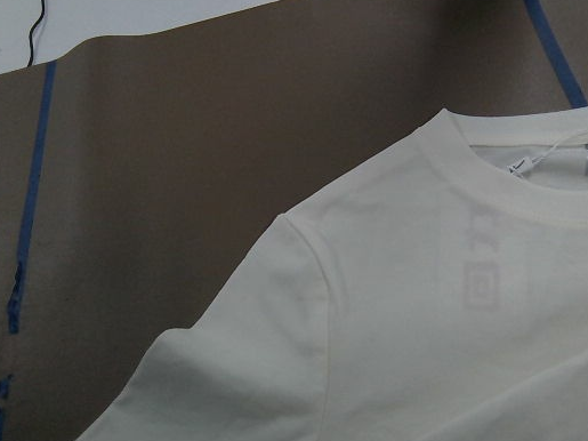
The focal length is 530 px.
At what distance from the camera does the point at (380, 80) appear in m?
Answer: 0.389 m
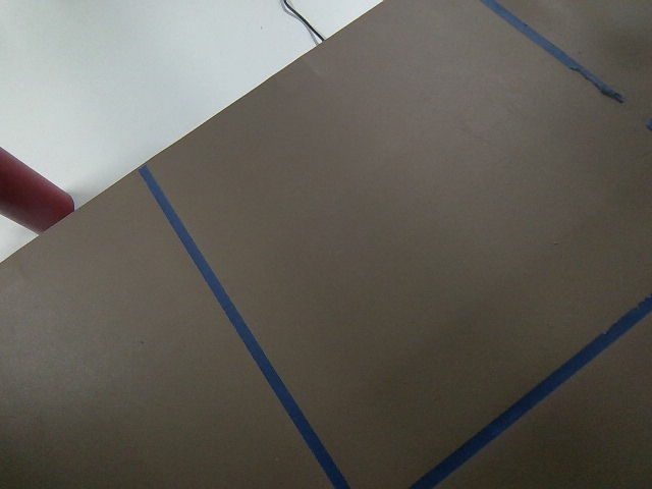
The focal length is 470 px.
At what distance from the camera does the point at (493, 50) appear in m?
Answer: 0.482 m
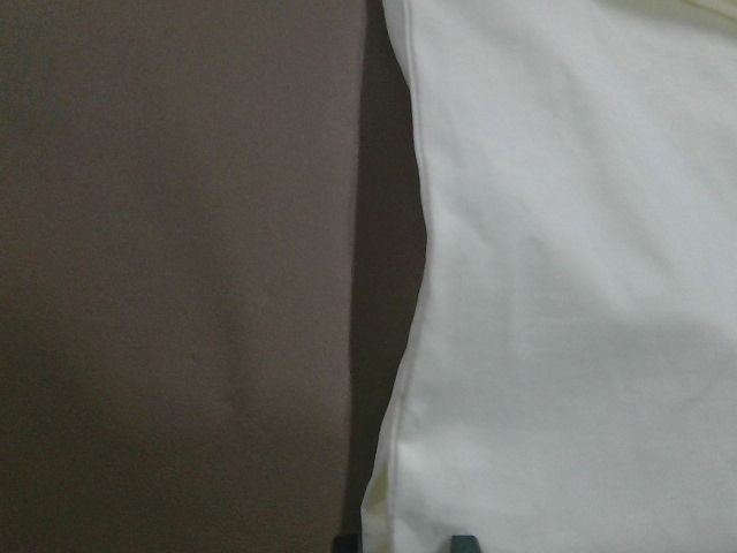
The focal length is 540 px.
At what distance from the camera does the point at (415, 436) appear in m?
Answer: 0.166 m
